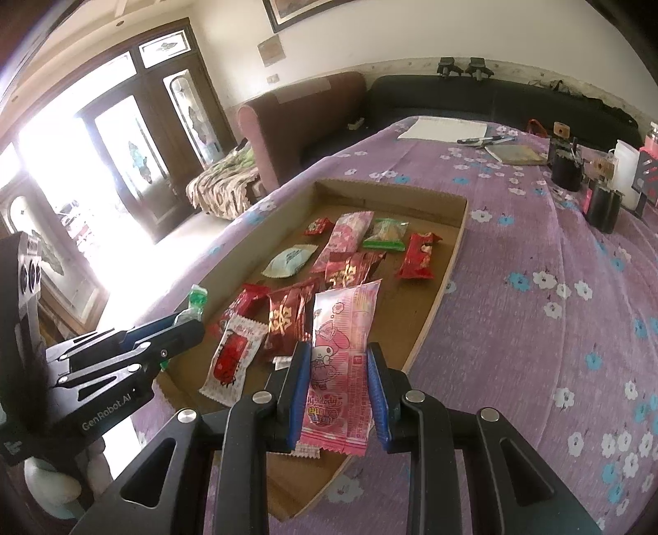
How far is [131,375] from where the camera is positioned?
0.277ft

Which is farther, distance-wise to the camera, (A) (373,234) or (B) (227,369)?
(A) (373,234)

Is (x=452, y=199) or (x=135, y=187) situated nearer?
(x=452, y=199)

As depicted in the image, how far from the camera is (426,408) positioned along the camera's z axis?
0.233 ft

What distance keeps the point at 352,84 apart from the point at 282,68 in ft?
3.120

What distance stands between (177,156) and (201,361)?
3037 millimetres

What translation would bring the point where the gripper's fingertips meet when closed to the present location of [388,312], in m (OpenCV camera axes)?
(0.041, -0.013, 0.070)

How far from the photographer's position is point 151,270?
1.967 meters

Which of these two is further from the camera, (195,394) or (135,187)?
(135,187)

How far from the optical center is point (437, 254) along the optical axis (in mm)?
227

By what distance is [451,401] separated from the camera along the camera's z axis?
0.142 m

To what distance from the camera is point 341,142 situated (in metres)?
1.292

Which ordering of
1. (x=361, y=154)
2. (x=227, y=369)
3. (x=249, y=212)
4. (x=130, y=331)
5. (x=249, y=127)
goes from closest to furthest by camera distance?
(x=130, y=331) → (x=227, y=369) → (x=249, y=212) → (x=361, y=154) → (x=249, y=127)

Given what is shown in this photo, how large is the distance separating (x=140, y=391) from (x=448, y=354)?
190 mm

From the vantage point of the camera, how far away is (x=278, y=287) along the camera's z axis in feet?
0.813

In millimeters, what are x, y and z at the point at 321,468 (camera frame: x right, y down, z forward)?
(-9, 119, 130)

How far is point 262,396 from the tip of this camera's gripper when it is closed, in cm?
5.8

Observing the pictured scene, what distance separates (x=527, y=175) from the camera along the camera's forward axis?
295 millimetres

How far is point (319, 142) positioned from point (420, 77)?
0.782m

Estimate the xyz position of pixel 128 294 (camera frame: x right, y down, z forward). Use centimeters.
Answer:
(-195.9, 11.2, 180.2)

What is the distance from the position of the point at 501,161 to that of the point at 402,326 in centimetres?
37.4

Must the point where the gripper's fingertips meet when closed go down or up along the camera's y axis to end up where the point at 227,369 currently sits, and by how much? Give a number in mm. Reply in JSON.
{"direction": "down", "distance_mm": 32}

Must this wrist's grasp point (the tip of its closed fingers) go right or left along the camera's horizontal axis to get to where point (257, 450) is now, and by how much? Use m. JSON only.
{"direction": "left", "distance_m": 0.022}

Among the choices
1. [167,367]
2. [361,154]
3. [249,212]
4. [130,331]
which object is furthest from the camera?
[361,154]

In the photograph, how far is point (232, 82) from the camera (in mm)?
2067

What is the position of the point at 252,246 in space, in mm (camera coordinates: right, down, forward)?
(-93, -41, 273)

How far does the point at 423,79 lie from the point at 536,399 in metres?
1.672
